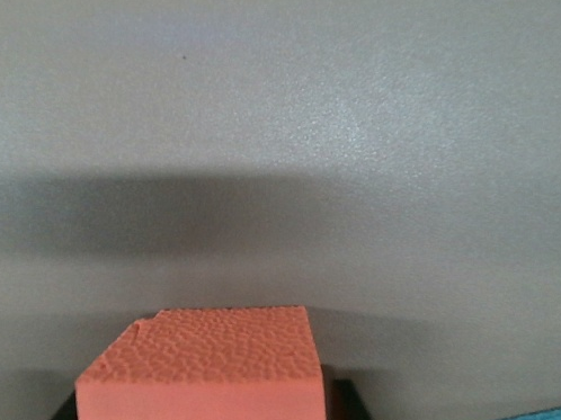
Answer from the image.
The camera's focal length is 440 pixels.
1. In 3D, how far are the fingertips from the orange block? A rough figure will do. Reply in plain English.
7 cm from the fingertips.
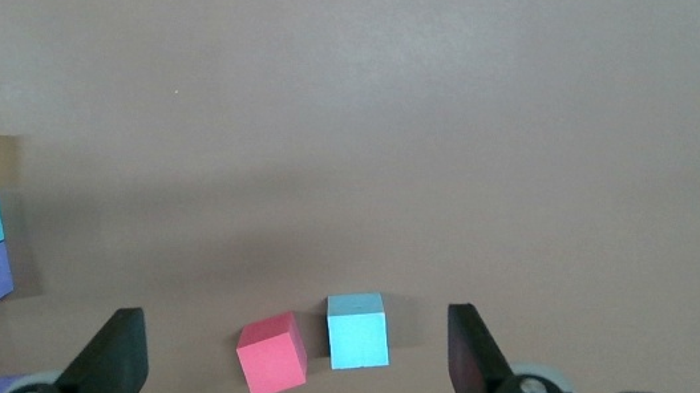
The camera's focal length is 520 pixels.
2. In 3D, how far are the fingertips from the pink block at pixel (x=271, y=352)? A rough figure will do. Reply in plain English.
42 cm from the fingertips.
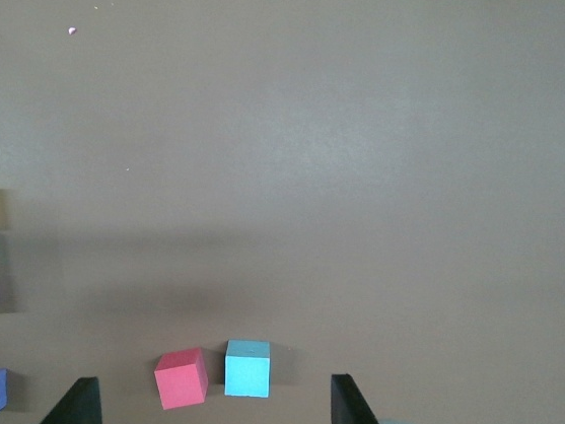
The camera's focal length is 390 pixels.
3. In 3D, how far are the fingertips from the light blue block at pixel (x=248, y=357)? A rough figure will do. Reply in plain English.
39 cm from the fingertips.
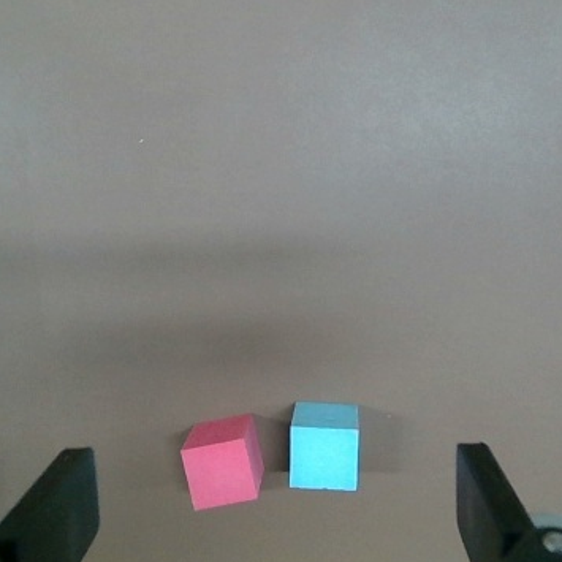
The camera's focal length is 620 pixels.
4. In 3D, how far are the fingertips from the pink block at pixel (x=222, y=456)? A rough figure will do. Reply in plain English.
42 cm from the fingertips.
